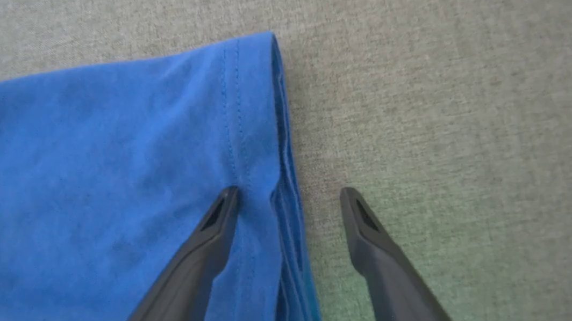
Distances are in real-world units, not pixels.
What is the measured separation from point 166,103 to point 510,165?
137 millimetres

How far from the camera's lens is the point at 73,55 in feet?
0.410

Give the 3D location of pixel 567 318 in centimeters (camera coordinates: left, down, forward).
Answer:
(-10.4, 5.9, 9.0)

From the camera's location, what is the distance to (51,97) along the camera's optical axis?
11.5cm

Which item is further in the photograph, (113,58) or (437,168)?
(113,58)

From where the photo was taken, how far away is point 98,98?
114 millimetres

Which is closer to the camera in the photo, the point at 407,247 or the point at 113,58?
the point at 407,247

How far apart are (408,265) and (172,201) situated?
85 mm

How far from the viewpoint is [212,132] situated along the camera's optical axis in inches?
4.03

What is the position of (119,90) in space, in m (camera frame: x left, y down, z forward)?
(0.071, -0.030, 0.113)

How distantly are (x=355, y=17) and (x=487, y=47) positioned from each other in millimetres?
55

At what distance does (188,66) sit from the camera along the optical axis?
10.7 cm

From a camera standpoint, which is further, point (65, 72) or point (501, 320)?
point (65, 72)

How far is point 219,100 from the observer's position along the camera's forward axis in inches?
3.99

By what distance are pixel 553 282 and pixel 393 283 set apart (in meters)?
0.078

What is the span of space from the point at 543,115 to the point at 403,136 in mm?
55

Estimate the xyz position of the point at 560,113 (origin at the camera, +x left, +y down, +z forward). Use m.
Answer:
(-0.107, -0.018, 0.096)

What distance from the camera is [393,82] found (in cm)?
10.4

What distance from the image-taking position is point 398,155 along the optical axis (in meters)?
0.101

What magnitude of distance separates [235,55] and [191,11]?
0.042 meters

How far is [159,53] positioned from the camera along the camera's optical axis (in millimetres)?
118
